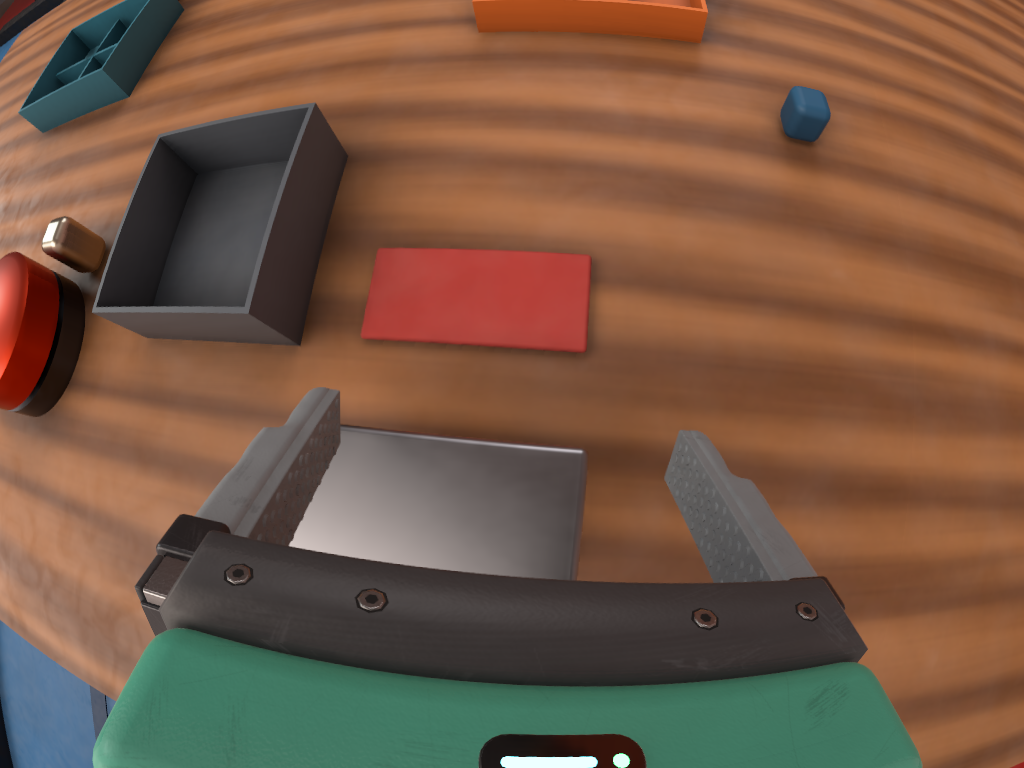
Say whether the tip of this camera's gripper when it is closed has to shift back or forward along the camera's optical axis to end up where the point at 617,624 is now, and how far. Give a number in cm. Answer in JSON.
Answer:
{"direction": "back", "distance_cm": 9.6}

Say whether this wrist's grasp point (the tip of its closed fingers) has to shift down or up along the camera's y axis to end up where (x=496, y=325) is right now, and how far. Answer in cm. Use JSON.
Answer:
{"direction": "up", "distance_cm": 4.5}

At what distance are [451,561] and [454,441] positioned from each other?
1.68 inches

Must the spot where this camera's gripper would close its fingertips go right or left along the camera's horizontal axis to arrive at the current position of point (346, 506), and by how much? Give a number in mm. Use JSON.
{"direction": "left", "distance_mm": 61}

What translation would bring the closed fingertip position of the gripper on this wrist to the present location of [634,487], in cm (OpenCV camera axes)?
(5.5, 2.8, 5.5)

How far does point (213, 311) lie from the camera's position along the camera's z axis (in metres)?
0.204

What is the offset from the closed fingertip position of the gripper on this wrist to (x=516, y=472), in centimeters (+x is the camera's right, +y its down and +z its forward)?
(0.2, 1.3, 1.2)

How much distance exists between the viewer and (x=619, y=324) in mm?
235

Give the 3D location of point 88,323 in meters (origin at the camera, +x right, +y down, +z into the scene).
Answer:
(-0.301, -0.043, 0.275)

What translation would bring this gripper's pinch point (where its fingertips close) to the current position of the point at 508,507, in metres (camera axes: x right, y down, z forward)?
(-0.001, 0.025, 0.009)

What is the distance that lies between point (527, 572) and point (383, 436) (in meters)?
0.071

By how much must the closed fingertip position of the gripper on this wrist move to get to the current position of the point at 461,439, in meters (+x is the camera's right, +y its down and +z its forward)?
(-0.017, 0.002, 0.017)

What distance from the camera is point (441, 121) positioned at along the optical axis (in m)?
0.274

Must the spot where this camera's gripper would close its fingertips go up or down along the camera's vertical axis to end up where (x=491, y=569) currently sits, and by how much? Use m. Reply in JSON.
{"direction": "down", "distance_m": 0.047}

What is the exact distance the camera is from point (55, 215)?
1.016 ft

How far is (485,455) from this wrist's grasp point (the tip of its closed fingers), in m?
0.018

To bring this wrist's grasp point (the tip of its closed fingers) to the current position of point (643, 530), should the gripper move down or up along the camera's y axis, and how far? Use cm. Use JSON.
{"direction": "down", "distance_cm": 4.7}

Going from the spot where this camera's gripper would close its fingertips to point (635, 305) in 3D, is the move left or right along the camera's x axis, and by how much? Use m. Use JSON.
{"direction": "right", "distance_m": 0.059}

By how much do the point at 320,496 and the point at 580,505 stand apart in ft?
0.315

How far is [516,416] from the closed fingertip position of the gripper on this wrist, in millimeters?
67
